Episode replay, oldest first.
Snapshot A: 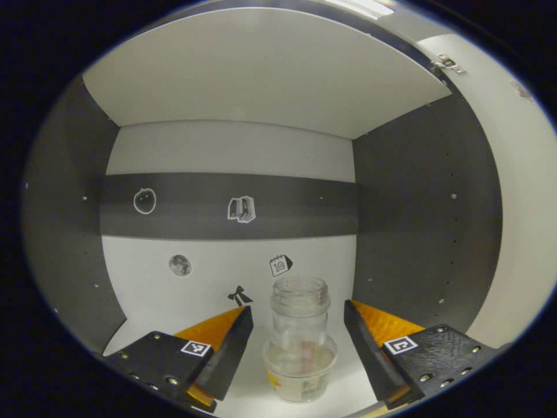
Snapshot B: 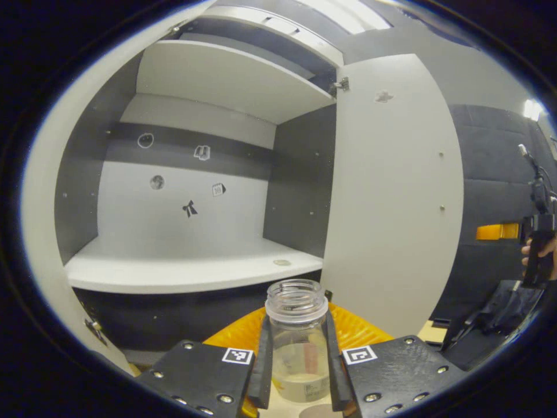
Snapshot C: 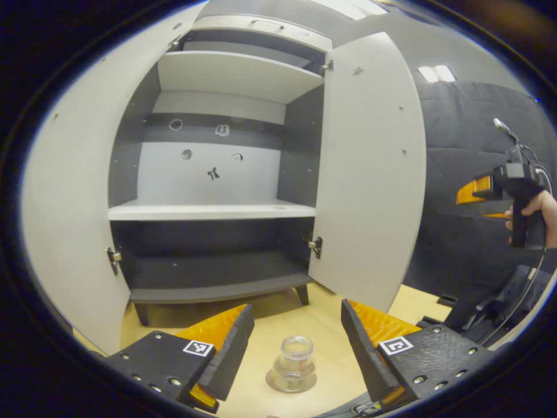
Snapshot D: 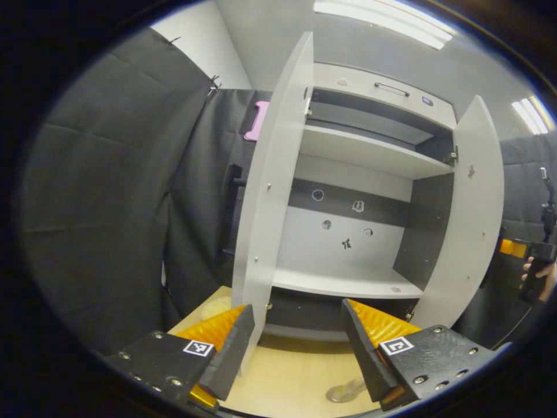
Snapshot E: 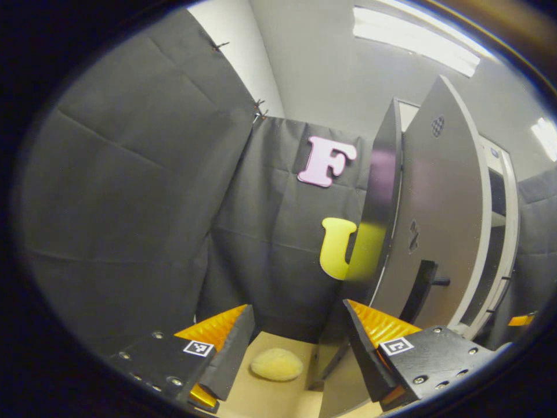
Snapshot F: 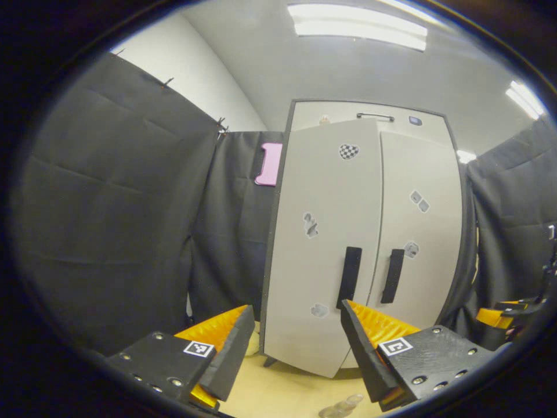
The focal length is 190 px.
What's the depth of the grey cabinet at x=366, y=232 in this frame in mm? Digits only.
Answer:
378
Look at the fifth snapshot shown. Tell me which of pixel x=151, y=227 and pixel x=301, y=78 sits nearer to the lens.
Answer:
pixel x=151, y=227
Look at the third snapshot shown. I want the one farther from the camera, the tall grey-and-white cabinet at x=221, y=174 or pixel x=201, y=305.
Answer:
tall grey-and-white cabinet at x=221, y=174
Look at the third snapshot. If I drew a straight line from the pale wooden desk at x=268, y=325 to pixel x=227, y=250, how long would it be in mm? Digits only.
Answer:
337
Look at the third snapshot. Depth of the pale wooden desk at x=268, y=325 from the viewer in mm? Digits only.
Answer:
400
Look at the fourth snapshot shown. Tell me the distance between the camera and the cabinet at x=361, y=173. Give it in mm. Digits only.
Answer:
676
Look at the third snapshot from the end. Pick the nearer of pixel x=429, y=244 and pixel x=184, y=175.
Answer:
pixel x=429, y=244
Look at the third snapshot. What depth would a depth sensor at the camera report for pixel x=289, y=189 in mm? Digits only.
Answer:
619
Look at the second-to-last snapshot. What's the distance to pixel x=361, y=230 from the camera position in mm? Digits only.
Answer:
605
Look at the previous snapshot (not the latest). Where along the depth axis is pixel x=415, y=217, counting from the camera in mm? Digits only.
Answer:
263
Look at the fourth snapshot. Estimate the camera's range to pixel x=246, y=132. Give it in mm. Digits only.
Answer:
1017
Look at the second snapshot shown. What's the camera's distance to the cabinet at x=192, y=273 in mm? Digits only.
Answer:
250
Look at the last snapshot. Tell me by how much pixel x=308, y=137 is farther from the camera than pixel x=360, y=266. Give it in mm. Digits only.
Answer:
136
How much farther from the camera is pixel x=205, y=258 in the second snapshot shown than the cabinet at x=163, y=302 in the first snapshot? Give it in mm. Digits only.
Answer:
83
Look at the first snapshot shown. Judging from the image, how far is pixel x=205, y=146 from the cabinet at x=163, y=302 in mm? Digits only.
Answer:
321
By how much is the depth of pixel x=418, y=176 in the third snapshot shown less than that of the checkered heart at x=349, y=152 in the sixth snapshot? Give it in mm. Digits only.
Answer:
219
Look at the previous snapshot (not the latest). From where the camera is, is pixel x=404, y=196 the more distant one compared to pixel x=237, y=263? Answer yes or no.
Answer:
no
